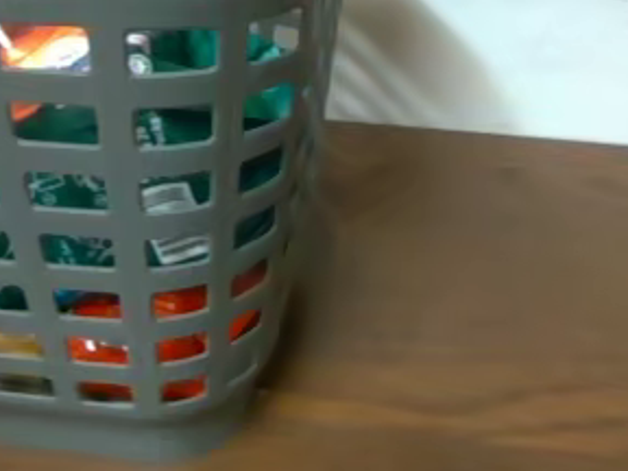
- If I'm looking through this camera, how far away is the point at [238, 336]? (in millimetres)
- The camera is 282 millimetres from the point at [238, 336].
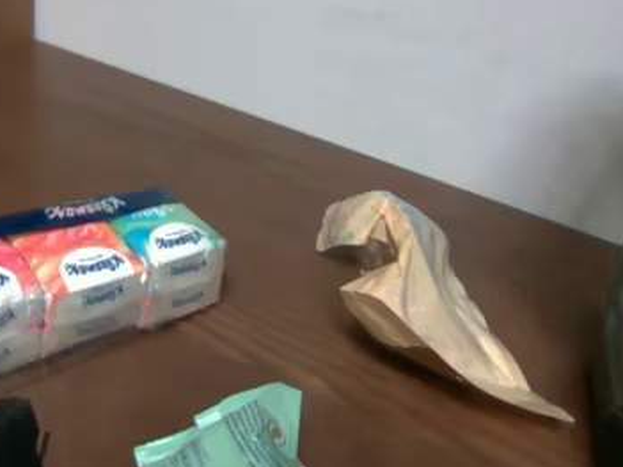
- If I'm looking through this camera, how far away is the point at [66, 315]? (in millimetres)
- The camera is 290 millimetres from the point at [66, 315].
